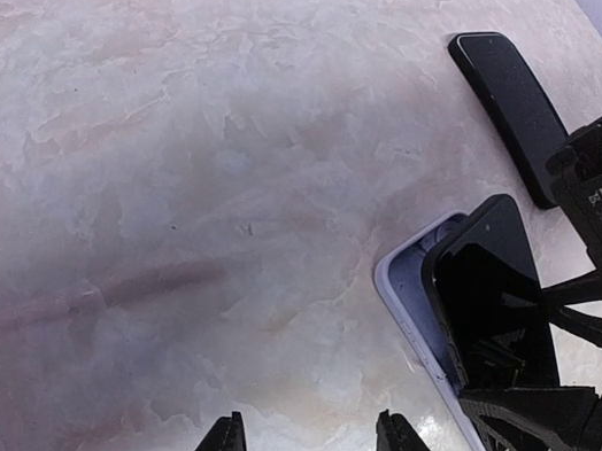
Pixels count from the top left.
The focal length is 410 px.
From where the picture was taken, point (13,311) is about 0.152 metres away.
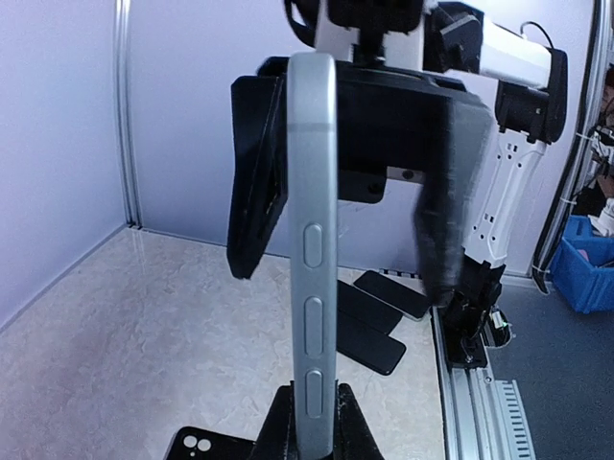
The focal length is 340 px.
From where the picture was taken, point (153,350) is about 0.444 metres away.
